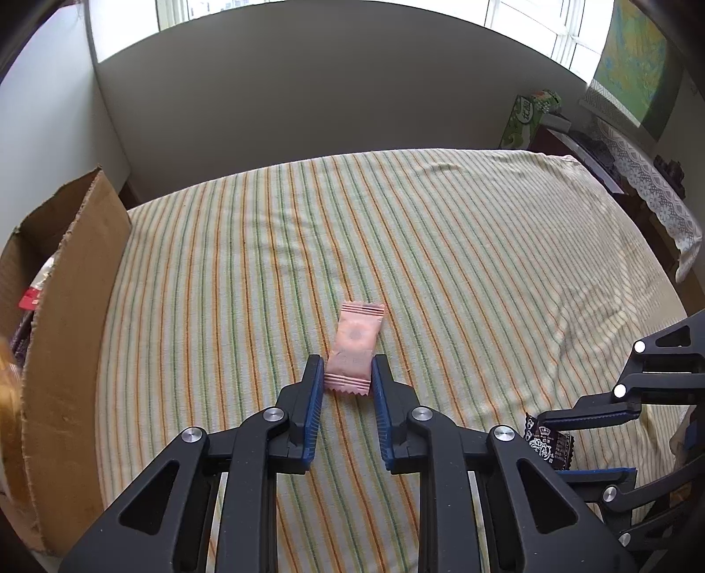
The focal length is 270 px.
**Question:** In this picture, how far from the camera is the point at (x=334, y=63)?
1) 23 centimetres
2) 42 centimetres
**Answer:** 2) 42 centimetres

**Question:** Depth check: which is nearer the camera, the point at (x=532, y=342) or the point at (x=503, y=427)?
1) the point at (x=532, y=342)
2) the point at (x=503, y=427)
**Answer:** 2) the point at (x=503, y=427)

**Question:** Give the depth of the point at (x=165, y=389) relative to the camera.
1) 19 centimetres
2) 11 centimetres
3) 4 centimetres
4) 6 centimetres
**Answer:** 2) 11 centimetres

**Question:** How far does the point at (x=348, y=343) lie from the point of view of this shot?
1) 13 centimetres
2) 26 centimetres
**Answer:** 1) 13 centimetres

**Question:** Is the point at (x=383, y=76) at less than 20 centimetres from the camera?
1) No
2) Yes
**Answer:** 1) No

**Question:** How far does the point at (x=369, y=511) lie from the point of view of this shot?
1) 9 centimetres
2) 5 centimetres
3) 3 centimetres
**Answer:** 1) 9 centimetres

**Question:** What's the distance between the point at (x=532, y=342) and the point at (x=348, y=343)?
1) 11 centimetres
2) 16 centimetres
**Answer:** 1) 11 centimetres

